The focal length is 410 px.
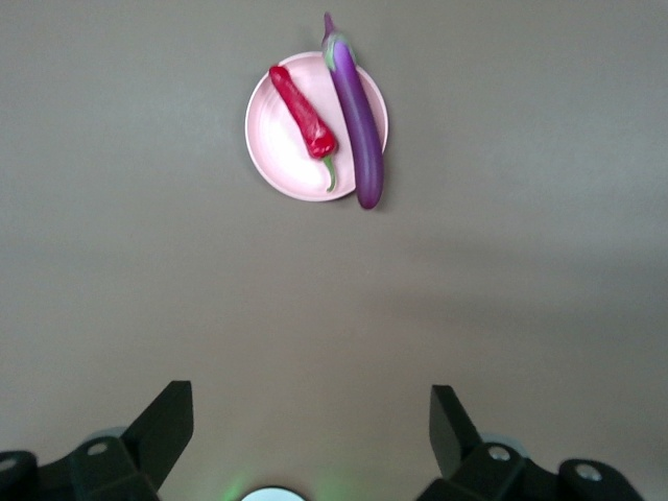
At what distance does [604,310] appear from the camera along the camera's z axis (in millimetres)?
625

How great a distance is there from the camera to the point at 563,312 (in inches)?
24.70

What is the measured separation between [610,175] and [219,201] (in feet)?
1.897

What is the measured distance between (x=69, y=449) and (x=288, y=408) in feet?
1.296

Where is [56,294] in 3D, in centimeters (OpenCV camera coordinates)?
(-45.1, 6.4, 64.5)

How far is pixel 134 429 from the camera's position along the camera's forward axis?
0.381ft

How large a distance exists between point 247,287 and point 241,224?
0.098m

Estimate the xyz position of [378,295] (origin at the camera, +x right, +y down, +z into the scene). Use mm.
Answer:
(64, 64, 631)

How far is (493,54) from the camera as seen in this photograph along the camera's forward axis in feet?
1.840

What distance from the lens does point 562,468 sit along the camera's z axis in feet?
0.323

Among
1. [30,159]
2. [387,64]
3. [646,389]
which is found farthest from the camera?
[646,389]

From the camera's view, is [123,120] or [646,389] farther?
[646,389]

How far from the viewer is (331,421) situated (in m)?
0.674

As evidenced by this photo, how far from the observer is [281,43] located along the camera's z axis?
1.857ft

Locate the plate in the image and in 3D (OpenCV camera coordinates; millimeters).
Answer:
(282, 140), at (-80, -166, 586)

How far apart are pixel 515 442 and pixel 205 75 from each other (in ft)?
2.467

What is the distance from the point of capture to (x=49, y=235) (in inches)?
24.67

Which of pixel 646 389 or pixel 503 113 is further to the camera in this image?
pixel 646 389
